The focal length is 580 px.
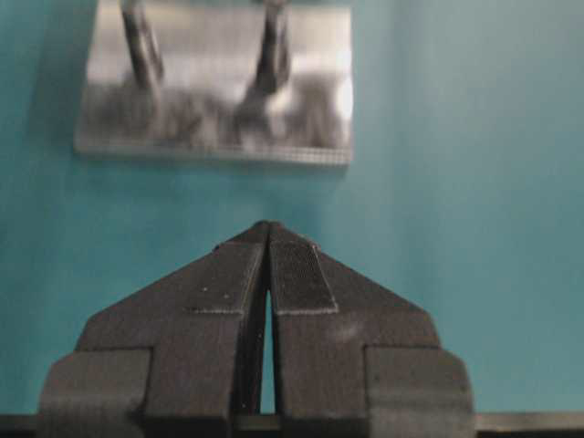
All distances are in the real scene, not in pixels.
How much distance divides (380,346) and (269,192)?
0.248 meters

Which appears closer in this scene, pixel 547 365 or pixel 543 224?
pixel 547 365

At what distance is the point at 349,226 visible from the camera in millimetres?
319

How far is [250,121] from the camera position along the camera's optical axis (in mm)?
321

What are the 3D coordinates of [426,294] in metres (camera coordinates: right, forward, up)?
(0.077, 0.307, -0.042)

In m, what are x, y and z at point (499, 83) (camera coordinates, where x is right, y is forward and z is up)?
(0.135, 0.359, 0.082)

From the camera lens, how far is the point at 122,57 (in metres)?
0.335

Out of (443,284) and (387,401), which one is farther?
(443,284)

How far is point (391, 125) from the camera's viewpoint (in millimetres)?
344

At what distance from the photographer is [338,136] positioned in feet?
1.047

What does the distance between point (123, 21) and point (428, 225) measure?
191 mm

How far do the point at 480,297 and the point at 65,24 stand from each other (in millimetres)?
297

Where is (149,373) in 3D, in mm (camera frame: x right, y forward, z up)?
(-17, 75, -21)

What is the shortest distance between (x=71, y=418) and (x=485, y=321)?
0.880 feet

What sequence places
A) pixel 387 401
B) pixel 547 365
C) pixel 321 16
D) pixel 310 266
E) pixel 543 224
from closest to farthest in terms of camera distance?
1. pixel 387 401
2. pixel 310 266
3. pixel 547 365
4. pixel 543 224
5. pixel 321 16

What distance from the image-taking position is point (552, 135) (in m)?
0.346

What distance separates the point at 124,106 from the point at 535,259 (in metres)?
0.241

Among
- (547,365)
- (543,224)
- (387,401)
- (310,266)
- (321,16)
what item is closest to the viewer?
(387,401)

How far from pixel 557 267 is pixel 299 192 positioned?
147 millimetres

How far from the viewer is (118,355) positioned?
0.078 meters

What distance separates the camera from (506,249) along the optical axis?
31.8cm

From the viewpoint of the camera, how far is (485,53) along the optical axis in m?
0.367

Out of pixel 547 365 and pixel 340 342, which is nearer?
pixel 340 342
